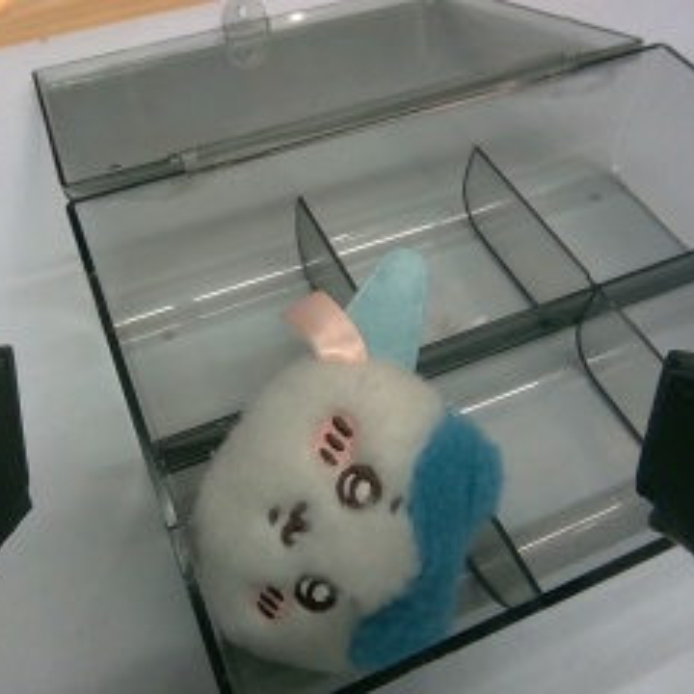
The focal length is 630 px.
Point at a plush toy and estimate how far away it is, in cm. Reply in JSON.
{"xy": [351, 487], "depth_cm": 11.6}
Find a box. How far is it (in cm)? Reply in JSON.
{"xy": [472, 131], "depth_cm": 19.2}
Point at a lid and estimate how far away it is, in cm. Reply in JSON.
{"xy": [183, 105], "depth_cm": 24.5}
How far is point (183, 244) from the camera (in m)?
0.18
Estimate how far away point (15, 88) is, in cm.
25.2
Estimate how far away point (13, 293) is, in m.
0.20
